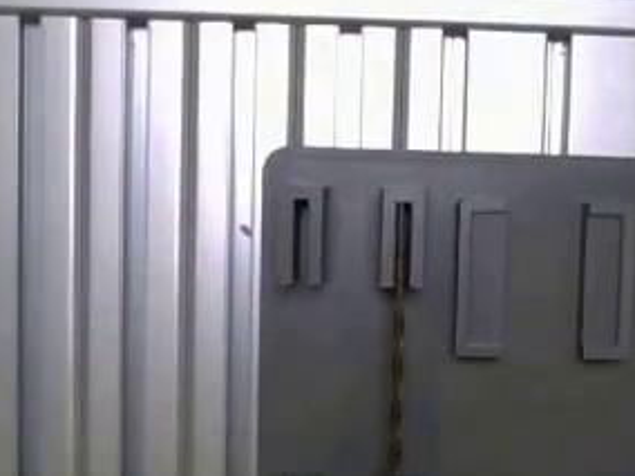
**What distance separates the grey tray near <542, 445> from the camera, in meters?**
0.328

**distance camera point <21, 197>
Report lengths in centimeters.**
34.5

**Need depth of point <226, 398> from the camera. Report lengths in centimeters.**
34.2

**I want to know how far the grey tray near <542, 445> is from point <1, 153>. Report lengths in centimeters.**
23.2

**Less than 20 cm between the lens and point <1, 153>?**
nope

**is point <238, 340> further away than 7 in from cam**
yep

